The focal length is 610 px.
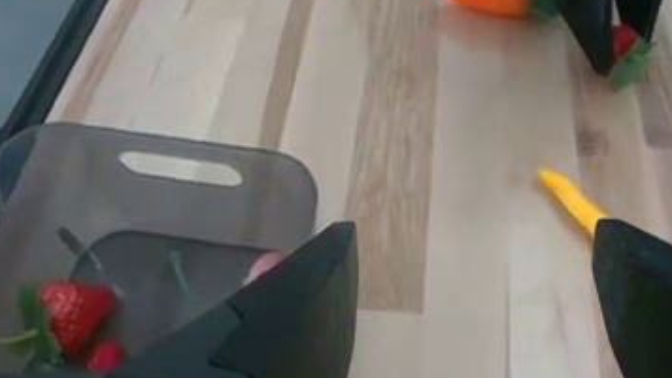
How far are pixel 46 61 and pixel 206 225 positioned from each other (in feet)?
0.591

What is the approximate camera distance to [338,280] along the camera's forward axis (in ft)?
0.293

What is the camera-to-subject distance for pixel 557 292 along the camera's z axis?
30.9 centimetres

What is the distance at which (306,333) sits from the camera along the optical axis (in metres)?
0.076

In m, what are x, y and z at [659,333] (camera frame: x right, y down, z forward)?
(0.044, 0.020, 0.079)

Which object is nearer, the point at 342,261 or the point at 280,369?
the point at 280,369

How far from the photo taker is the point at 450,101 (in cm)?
37.8

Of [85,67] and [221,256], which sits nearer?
[221,256]

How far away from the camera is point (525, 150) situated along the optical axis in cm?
35.5

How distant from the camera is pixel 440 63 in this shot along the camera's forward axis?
1.293 ft

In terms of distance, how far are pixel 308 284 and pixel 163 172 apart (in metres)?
0.224

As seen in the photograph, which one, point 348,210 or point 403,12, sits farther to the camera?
point 403,12

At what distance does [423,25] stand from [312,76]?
87 millimetres

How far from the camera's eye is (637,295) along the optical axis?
3.34 inches

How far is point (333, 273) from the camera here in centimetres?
8.6

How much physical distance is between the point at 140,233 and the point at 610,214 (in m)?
0.253

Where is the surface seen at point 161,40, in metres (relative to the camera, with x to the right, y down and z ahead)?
(-0.114, -0.098, 0.416)

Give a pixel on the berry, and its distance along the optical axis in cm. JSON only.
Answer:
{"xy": [625, 50], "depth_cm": 35.8}
